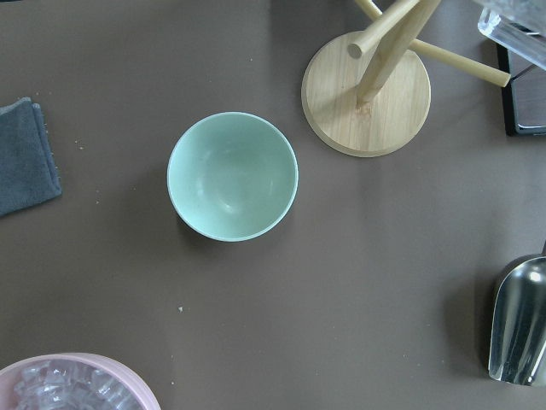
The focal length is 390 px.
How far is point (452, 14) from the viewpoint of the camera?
1.564 feet

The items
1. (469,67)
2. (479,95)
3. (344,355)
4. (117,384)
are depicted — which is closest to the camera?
(469,67)

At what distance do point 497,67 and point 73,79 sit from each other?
50.8cm

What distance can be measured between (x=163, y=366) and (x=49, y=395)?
0.365 ft

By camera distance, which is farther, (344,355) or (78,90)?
(78,90)

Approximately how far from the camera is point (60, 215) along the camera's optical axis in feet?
1.50

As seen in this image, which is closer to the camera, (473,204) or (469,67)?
(469,67)

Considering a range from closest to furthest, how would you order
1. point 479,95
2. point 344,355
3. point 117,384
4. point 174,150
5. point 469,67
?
point 469,67, point 117,384, point 174,150, point 344,355, point 479,95

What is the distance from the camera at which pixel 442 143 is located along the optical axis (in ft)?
1.51

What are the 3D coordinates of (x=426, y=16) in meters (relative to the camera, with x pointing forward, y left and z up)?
(0.282, -0.109, 0.134)

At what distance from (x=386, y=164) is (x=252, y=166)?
15.6 cm

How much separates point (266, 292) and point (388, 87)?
273 millimetres

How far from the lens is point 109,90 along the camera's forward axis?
1.549 feet

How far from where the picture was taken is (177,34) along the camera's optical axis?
0.48m

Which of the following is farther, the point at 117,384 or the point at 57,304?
the point at 57,304

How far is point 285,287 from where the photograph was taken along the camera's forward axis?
44.6 cm

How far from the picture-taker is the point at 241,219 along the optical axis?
0.44 metres

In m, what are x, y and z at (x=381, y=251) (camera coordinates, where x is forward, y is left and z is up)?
(0.448, -0.122, -0.054)

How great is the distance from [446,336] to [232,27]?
43.6cm

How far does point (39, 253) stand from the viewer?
1.487 feet

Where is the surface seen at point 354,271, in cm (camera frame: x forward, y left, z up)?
(44.7, -9.1, -7.6)

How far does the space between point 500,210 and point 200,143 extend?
34.7cm

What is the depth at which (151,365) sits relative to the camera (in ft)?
1.44
